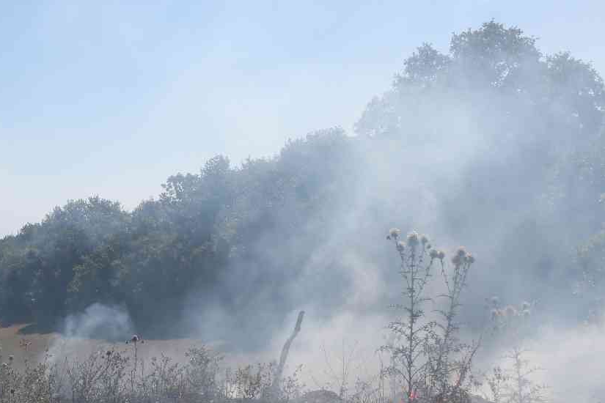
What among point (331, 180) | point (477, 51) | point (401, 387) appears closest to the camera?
point (401, 387)

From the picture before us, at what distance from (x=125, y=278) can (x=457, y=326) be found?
74.9 feet

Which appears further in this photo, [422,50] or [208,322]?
[422,50]

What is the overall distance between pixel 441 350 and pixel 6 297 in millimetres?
27089

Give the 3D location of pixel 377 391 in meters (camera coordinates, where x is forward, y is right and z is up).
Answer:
(7.50, 0.70, -1.82)

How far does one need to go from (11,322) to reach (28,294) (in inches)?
51.1

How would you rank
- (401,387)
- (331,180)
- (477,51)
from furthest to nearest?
1. (477,51)
2. (331,180)
3. (401,387)

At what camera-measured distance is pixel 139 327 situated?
88.0 feet

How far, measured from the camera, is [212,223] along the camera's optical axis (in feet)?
88.7

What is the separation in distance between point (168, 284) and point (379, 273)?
886 centimetres

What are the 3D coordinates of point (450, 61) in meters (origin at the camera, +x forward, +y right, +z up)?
(29.16, 5.51, 5.27)

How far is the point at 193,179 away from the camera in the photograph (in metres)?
30.0

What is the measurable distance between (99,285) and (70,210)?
20.1 ft

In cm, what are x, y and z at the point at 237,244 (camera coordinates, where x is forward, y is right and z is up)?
(2490, -215, -141)

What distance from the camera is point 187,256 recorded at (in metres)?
26.4

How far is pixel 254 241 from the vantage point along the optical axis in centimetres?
2466

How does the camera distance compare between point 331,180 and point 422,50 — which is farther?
point 422,50

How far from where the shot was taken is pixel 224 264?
83.0ft

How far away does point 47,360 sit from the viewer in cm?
776

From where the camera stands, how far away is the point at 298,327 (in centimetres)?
994

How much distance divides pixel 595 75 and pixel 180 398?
83.0 ft

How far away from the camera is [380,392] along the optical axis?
728cm
